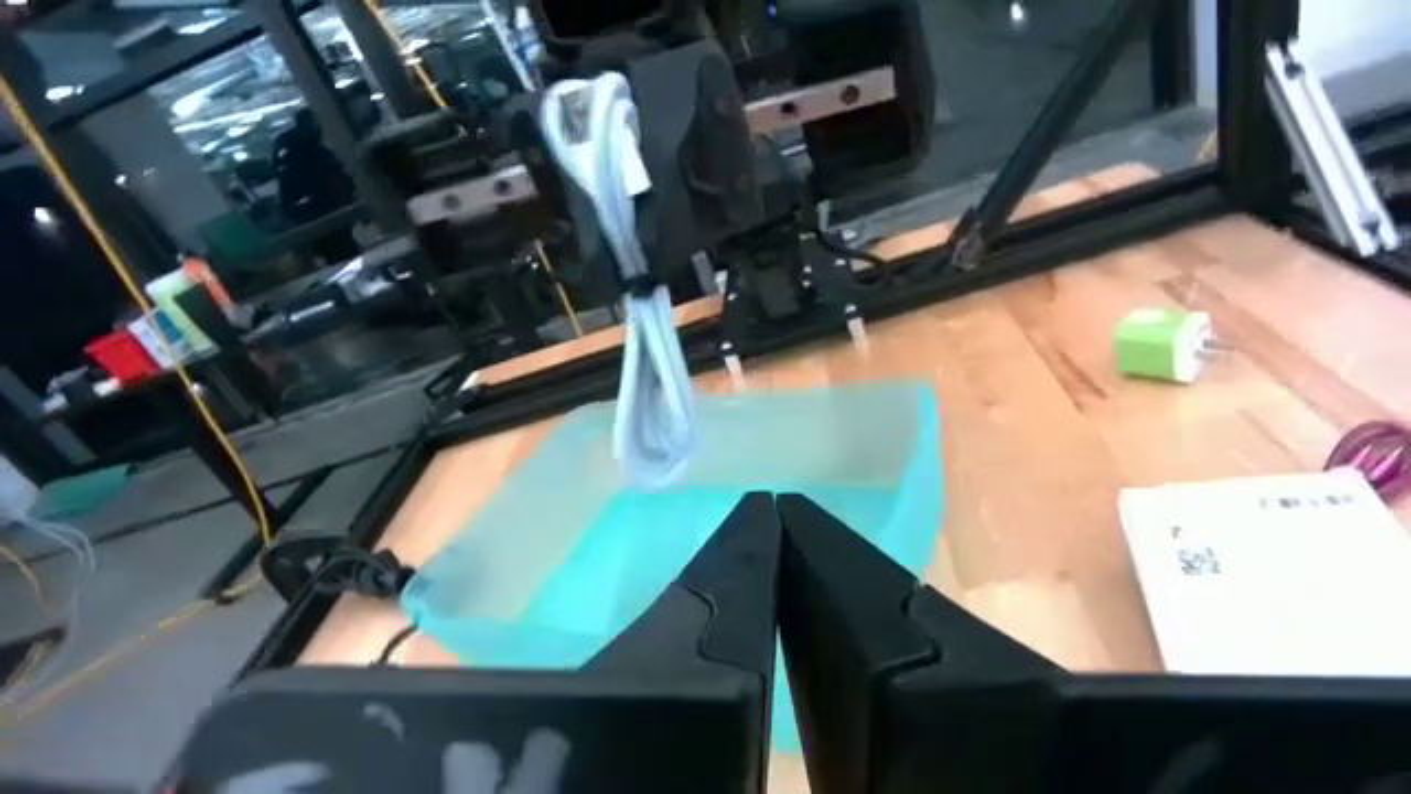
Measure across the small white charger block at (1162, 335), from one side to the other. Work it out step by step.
True size ≈ 3.9 cm
Opposite edges: (1158, 378), (1165, 310)
Apparent size = √((1165 - 1158)² + (378 - 310)²) = 68 px
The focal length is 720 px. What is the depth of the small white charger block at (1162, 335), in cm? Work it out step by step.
Depth = focal length · true size / apparent size = 720 · 3.9 / 68 = 41.3 cm
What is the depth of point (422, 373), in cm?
349.4
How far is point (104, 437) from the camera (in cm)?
363.8
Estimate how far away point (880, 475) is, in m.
0.414
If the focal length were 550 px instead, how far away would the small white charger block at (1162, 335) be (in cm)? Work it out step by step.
Depth = focal length · true size / apparent size = 550 · 3.9 / 68 = 31.5 cm
